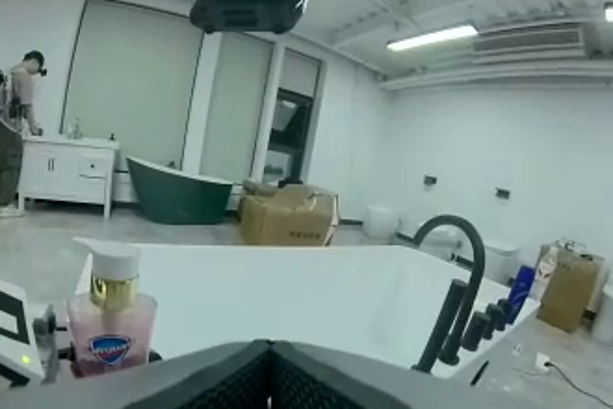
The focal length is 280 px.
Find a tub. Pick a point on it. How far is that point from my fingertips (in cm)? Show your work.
Where the fingertips would meet: at (255, 340), depth ≈ 10.7 cm
Tub: at (169, 196), depth ≈ 293.1 cm
Ahead = object depth - fingertip depth = 293.1 - 10.7 = 282.4 cm
Right of the fingertips ≈ -110.7 cm
Down from the fingertips ≈ -19.2 cm
Total distance = sqrt(ahead^2 + right^2 + down^2) = sqrt(282.4^2 + (-110.7)^2 + (-19.2)^2) = 303.9 cm
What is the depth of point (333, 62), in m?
4.051
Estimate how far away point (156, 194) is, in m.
2.917
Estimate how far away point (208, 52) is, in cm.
333.8
